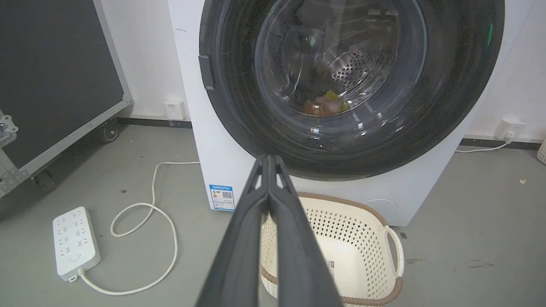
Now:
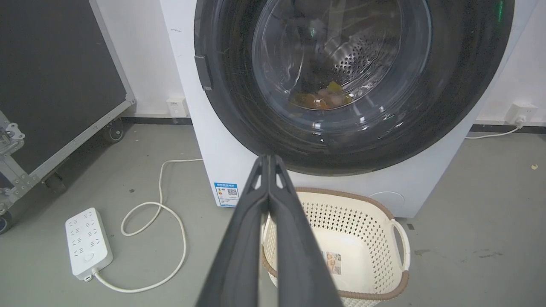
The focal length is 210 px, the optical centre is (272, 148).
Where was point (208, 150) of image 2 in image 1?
[205, 151]
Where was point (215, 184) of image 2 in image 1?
[210, 186]
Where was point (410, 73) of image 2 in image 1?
[406, 82]
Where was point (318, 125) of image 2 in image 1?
[316, 130]
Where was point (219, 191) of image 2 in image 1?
[214, 194]
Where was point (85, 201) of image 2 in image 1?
[75, 200]
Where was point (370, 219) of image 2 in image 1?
[364, 226]
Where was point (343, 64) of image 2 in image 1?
[340, 74]
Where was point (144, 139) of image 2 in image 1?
[139, 140]
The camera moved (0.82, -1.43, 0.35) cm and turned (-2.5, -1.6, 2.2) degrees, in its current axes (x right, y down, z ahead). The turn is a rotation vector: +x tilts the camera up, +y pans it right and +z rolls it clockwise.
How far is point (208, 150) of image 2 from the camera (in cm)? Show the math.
Same point in image 1: (205, 151)
Lens distortion: small
With the camera's turn undone = (205, 151) rotated by (2.5, 1.6, -2.2) degrees = (211, 144)
Shift in y = 144 - 150 = -6 px, too small to triangulate
Depth by eye ~ 53.0 cm
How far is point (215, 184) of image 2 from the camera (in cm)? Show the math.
Same point in image 1: (210, 186)
Lens distortion: small
With the camera's turn undone = (210, 186) rotated by (2.5, 1.6, -2.2) degrees = (218, 179)
Shift in y = 179 - 184 = -5 px, too small to triangulate
Depth by eye ~ 60.6 cm
